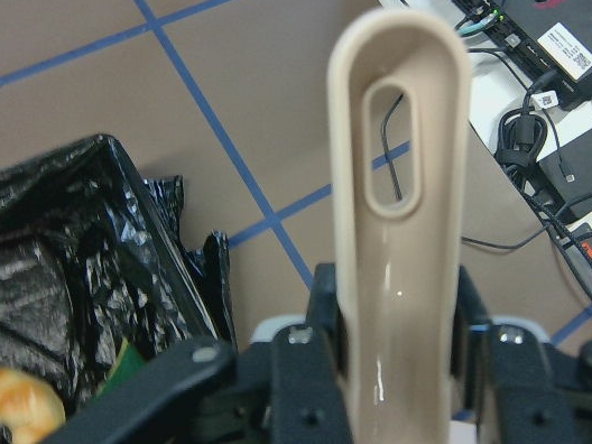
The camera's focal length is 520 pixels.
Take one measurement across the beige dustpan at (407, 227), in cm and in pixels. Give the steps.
Physical span ≈ 3.2 cm
Endpoints: (335, 227), (460, 227)
Span in pixels = 460 - 335 = 125 px
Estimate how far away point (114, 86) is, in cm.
52.8
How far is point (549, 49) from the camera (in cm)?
67.8
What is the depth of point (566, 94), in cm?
69.0
